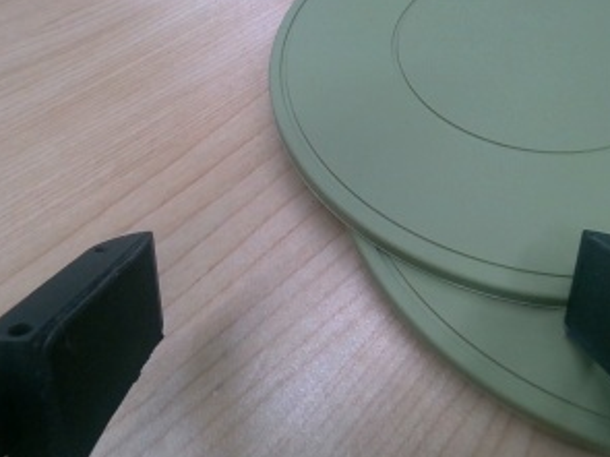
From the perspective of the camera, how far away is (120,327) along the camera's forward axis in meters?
0.074

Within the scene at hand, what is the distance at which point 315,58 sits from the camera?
126 millimetres

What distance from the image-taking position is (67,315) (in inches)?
2.44

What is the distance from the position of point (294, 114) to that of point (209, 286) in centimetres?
5.0

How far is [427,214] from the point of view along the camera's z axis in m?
0.096

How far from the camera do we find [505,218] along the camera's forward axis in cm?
9.4

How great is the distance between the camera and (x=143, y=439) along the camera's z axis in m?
0.103

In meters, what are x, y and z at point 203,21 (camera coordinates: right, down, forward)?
(-0.040, -0.082, 0.176)

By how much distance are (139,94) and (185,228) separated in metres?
0.061

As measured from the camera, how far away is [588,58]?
119mm

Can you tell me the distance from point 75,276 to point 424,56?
103mm

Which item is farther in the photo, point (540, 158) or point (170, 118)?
point (170, 118)

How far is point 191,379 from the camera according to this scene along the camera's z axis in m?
0.108

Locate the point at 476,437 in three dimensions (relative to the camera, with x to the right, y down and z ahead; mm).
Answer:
(37, 45, 96)

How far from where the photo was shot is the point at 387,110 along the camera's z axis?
0.364 ft

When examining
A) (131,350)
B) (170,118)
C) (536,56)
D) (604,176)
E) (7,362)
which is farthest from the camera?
(170,118)

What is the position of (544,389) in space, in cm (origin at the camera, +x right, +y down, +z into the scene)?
(4.6, 3.1, 8.5)

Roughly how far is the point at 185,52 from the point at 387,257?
0.390ft

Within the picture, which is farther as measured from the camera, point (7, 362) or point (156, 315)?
point (156, 315)

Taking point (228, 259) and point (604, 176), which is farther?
point (228, 259)

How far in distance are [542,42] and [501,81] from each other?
0.93 inches

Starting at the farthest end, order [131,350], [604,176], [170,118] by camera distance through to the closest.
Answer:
[170,118] → [604,176] → [131,350]

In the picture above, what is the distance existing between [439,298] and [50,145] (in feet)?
0.441
